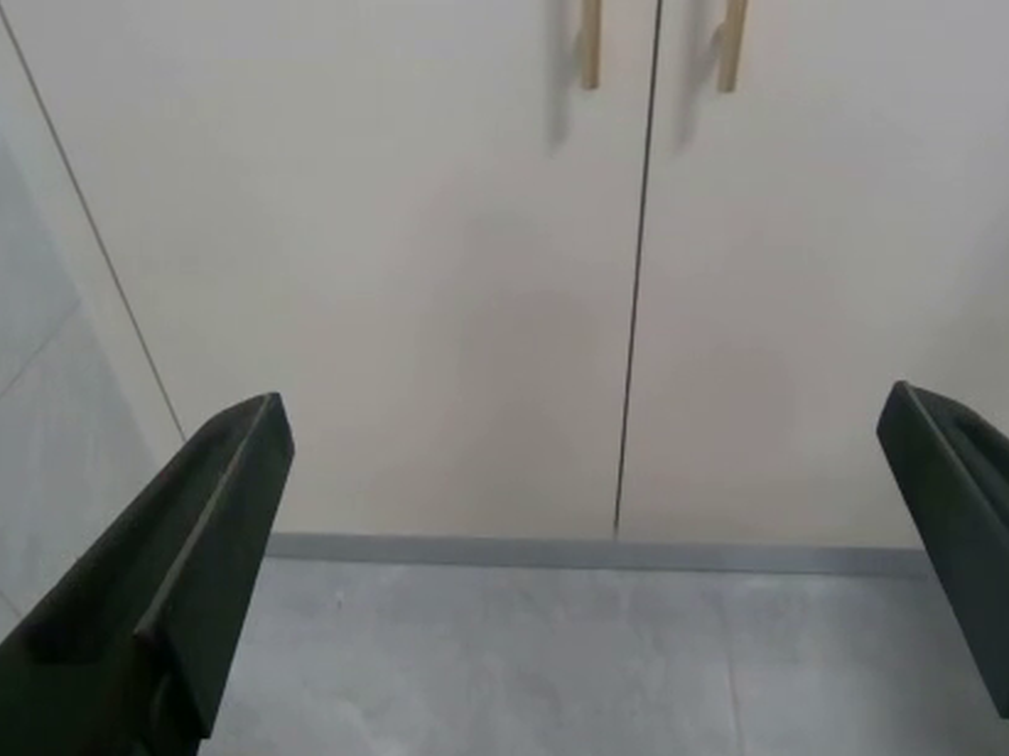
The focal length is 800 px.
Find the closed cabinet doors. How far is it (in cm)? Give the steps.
Location: (362, 246)
Edge pixels: (114, 268), (632, 268)
Size in the image = 632 - 114 = 518 px
True size: about 38.3 cm
Depth = focal length * true size / size in the image = 800 * 38.3 / 518 = 59.2 cm
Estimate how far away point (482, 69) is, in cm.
48.2
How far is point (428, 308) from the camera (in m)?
0.607
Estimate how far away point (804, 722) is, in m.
0.758
